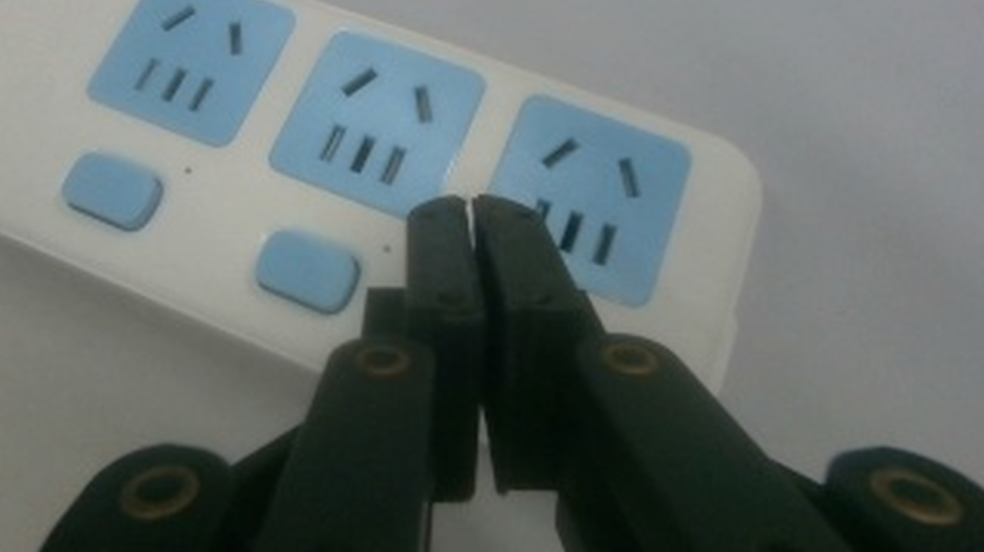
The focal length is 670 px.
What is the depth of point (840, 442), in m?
0.14
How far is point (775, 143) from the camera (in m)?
0.16
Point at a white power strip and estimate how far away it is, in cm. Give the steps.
Location: (189, 127)
Edges: (277, 349), (385, 27)
Size in pixels = sqrt((385 - 277)^2 + (349 - 27)^2) = 340 px
Actual size: about 6.8 cm
Depth = focal length * actual size / size in pixels = 670 * 6.8 / 340 = 13.4 cm
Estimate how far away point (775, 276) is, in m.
0.15
